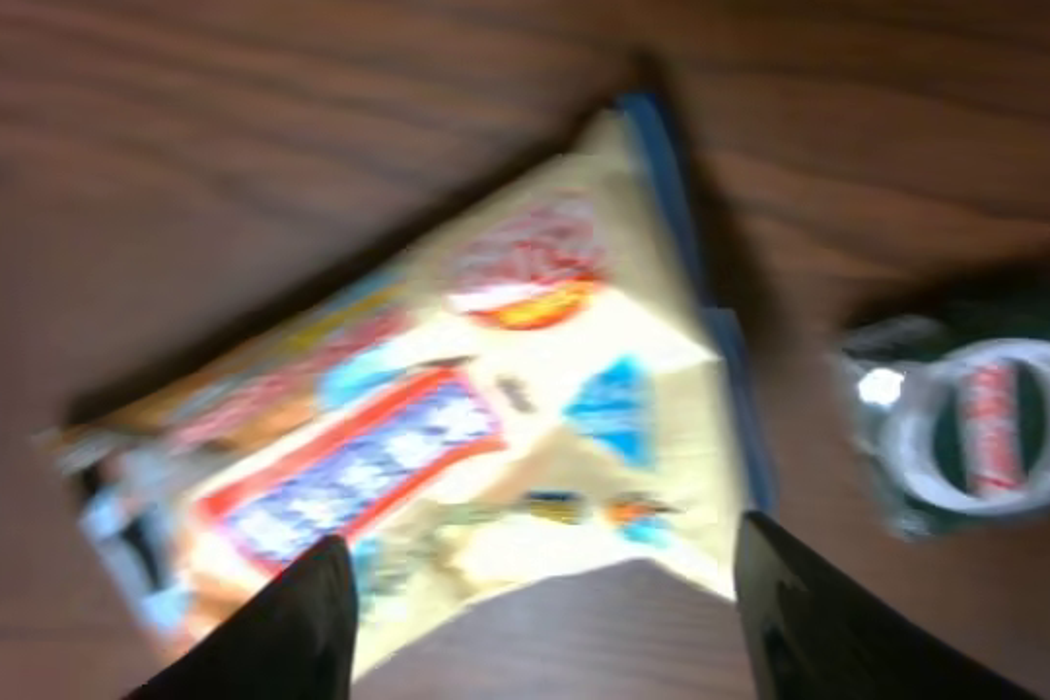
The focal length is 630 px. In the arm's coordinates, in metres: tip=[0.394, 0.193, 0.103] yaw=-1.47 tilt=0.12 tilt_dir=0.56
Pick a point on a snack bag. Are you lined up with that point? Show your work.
Snack bag: pixel (485, 419)
Spot straight below the gripper: (541, 388)
Error right in the image ≈ -0.015 m
Error up in the image ≈ -0.010 m
Image right, in the arm's axes = (cos(yaw), sin(yaw)) = (cos(-1.47), sin(-1.47)) = (0.101, -0.995)
Image up, in the arm's axes = (-sin(yaw), cos(yaw)) = (0.995, 0.101)
Move = error right · image right + error up · image up = -0.015 · (0.101, -0.995) + (-0.010) · (0.995, 0.101) = (-0.011, 0.014) m
New position = tip + move = (0.394, 0.193) + (-0.011, 0.014) = (0.383, 0.207) m
Length of the move = √((-0.011)² + 0.014²) = 0.018 m
Lined up (within 0.02 m)? 0.018 < 0.02, so yes
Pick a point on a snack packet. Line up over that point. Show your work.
Snack packet: pixel (979, 360)
Spot straight below the gripper: (541, 388)
Error right in the image ≈ 0.117 m
Error up in the image ≈ 0.006 m
Image right, in the arm's axes = (cos(yaw), sin(yaw)) = (cos(-1.47), sin(-1.47)) = (0.101, -0.995)
Image up, in the arm's axes = (-sin(yaw), cos(yaw)) = (0.995, 0.101)
Move = error right · image right + error up · image up = 0.117 · (0.101, -0.995) + 0.006 · (0.995, 0.101) = (0.018, -0.116) m
New position = tip + move = (0.394, 0.193) + (0.018, -0.116) = (0.412, 0.077) m
Length of the move = √(0.018² + (-0.116)²) = 0.117 m
Lined up before moving (within 0.02 m)? 0.117 ≥ 0.02, so no
